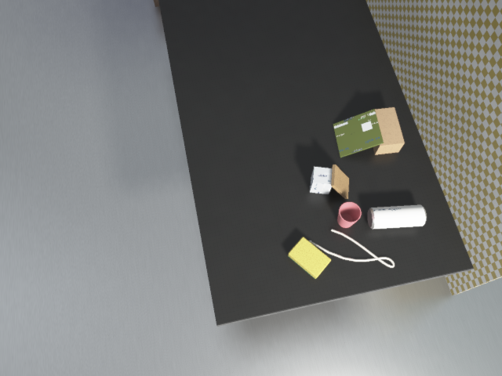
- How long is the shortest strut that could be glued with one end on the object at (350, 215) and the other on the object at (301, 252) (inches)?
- 3 in.
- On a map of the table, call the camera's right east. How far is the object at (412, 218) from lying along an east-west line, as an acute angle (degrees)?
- 3°.
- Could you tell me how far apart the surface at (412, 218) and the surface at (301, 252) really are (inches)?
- 11 in.
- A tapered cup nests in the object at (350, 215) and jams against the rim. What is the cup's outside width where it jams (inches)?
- 2 in.
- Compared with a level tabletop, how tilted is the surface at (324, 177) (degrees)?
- 0°.
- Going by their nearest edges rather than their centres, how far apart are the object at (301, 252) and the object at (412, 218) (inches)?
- 5 in.
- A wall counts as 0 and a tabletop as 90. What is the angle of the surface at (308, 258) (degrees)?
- 90°.
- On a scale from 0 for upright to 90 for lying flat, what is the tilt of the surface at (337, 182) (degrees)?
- 35°.
